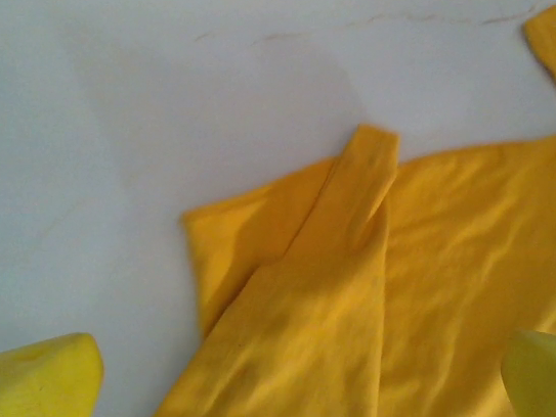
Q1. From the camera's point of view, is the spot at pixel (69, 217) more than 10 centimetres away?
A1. yes

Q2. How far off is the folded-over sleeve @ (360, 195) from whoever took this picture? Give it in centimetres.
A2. 20.6 centimetres

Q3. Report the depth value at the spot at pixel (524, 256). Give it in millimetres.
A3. 212 millimetres

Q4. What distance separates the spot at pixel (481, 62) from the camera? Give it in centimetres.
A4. 23.7 centimetres

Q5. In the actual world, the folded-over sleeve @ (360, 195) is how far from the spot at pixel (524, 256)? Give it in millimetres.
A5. 97 millimetres

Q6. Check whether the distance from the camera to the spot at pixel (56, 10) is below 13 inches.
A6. yes

